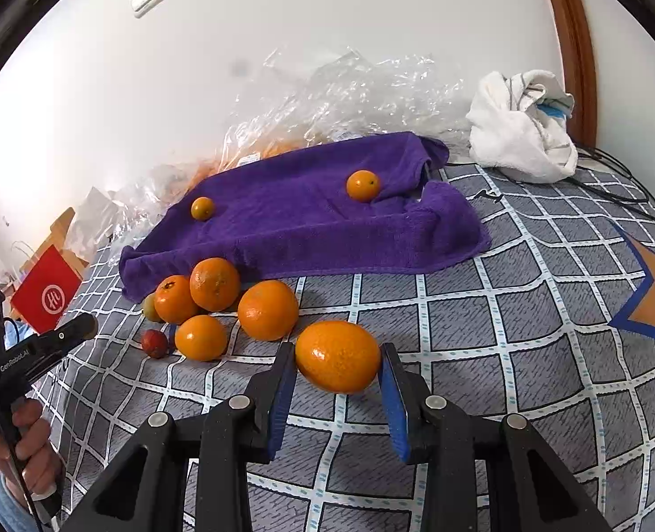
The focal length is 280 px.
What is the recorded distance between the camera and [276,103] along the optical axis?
0.42m

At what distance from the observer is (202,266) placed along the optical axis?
19.5 centimetres

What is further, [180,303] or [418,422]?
[180,303]

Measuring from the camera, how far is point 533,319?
0.391 ft

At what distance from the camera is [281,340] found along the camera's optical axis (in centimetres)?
16.8

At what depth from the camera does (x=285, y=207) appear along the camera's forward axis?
0.30m

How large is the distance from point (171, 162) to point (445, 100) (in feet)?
1.97

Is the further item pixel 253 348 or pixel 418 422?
pixel 253 348

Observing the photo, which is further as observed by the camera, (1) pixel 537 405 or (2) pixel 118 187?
(2) pixel 118 187

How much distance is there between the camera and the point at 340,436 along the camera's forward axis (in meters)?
0.11

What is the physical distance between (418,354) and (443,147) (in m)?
0.26

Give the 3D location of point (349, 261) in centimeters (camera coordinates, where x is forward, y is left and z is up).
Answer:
(19.1, -1.5, 0.3)

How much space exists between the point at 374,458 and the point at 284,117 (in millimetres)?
491

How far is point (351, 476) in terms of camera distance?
0.09 metres

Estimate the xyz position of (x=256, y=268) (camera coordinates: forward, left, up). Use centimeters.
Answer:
(21.3, 5.6, -0.1)

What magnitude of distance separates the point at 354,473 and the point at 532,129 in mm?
307

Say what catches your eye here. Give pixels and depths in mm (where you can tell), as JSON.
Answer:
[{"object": "small red fruit", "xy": [155, 344], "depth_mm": 179}, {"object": "purple towel", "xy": [314, 227], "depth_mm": 187}, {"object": "red box", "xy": [47, 296]}]

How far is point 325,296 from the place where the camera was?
18.8cm
